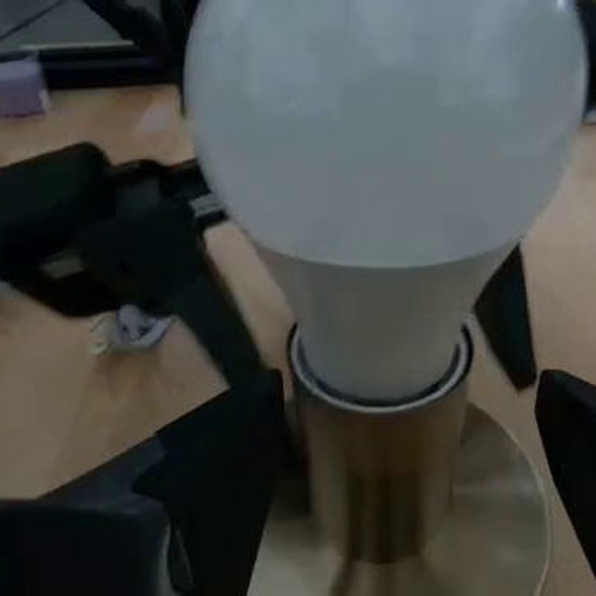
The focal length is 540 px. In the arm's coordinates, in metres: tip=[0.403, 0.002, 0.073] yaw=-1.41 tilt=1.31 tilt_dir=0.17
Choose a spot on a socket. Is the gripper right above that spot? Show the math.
Socket: at (379, 456)
Spot straight below the gripper: (410, 405)
Gap right in the picture ~ -0.006 m
Gap up in the picture ~ -0.001 m
Picture right, in the arm's axes = (cos(yaw), sin(yaw)) = (cos(-1.41), sin(-1.41)) = (0.160, -0.987)
Picture up, in the arm's axes = (-sin(yaw), cos(yaw)) = (0.987, 0.160)
Move = gap right * picture right + gap up * picture up = -0.006 * (0.160, -0.987) + (-0.001) * (0.987, 0.160) = (-0.002, 0.006) m
Goal = tip + move = (0.403, 0.002) + (-0.002, 0.006) = (0.401, 0.008) m
Length of the move = sqrt((-0.002)**2 + 0.006**2) = 0.006 m
Lined up (within 0.02 m)? 0.006 < 0.02, so yes
